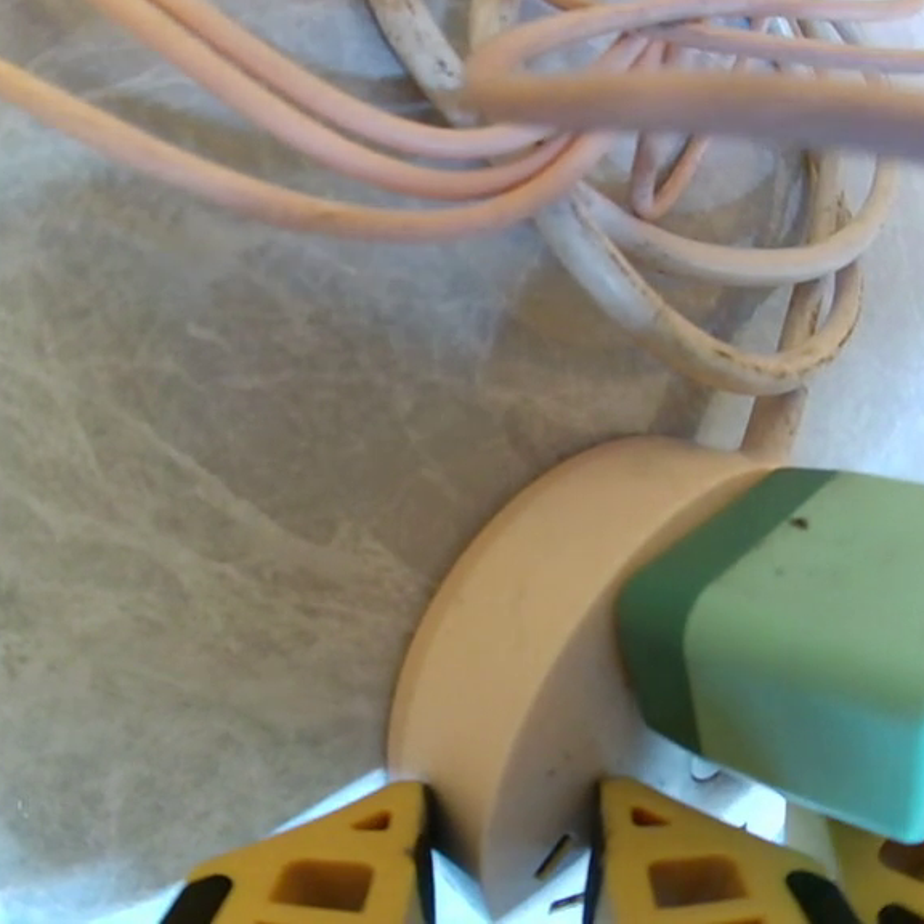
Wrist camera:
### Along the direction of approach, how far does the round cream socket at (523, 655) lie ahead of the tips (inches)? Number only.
0.2

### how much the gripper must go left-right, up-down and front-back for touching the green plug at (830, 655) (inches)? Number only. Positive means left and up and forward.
(-1.2, 1.6, -0.6)

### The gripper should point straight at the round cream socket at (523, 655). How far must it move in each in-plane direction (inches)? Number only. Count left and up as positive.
(0.0, 1.0)

